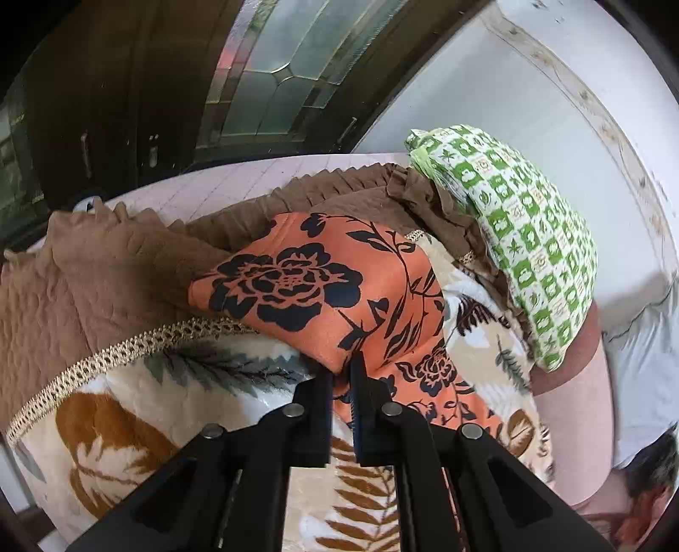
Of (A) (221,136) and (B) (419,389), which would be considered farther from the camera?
(A) (221,136)

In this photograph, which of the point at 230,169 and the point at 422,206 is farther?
the point at 422,206

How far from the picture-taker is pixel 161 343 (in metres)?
0.146

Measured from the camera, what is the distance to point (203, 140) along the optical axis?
1.699 ft

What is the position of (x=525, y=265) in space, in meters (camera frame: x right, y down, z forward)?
(0.320, -0.045, 0.361)

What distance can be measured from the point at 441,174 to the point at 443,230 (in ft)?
0.399

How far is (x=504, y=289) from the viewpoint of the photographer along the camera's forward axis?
37.9 centimetres

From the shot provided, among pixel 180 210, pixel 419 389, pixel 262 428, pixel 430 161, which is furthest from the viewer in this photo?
pixel 430 161

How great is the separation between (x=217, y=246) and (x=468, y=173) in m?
0.397

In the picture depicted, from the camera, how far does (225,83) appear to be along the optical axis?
400 mm

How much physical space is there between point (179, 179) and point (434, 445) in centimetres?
31.5

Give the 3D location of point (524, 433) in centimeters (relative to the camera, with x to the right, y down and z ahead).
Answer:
(37.7, 28.8, 36.7)

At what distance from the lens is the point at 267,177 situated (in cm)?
28.5

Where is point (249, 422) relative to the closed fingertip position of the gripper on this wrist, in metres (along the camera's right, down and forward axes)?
(-0.064, 0.059, 0.032)

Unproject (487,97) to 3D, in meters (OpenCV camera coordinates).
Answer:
(0.477, -0.620, 0.551)

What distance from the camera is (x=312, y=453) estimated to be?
0.064 m

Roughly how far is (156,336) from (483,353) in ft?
1.365

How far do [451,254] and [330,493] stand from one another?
0.343 meters

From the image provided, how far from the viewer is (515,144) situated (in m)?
0.563

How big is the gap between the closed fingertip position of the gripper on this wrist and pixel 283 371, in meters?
0.083

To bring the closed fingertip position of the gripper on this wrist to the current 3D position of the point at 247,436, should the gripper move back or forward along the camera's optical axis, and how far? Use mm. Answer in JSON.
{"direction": "back", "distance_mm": 64}

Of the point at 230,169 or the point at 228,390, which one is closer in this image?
the point at 228,390

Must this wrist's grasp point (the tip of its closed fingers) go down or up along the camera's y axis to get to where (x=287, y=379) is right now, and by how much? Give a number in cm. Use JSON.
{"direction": "down", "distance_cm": 3.4}

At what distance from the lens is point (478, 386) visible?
1.067ft

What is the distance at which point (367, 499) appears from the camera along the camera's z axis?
178 mm

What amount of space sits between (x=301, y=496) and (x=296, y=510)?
0.54 inches

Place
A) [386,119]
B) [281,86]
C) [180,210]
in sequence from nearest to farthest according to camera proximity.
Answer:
1. [180,210]
2. [281,86]
3. [386,119]
